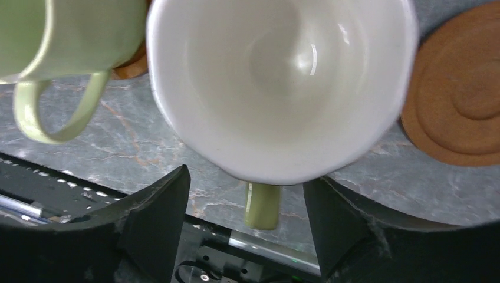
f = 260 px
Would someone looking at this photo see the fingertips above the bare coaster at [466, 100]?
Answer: No.
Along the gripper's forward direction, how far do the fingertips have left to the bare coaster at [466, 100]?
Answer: Roughly 51 millimetres.
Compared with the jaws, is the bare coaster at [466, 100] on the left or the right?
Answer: Right, as far as I can tell.
